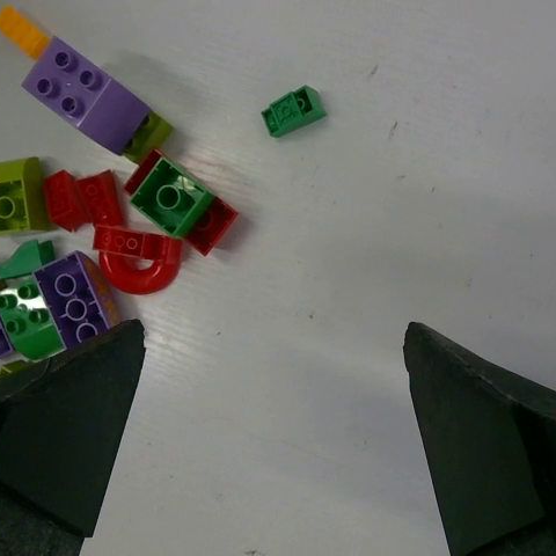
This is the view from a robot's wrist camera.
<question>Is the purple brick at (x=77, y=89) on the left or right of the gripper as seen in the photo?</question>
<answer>Left</answer>
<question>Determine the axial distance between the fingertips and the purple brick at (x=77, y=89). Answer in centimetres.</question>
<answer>13.6 cm</answer>
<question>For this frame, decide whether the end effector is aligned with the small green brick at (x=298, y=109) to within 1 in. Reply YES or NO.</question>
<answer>YES</answer>
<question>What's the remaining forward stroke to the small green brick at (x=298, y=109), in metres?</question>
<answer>0.156 m</answer>
